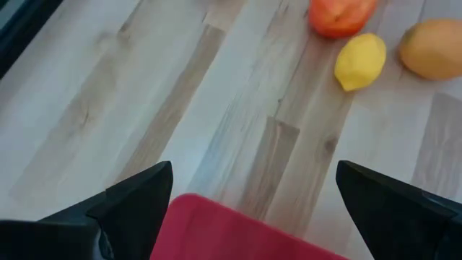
With scissors working up from the picture's bottom, which of the red tomato at column 339, row 16 or the lemon do they reach first?
the lemon
Would the lemon sit on the left once the photo is rotated through 180 degrees?
yes
Should someone behind the camera, looking the same way, grab the lemon with their right or left hand to avoid reaching across their body?
right
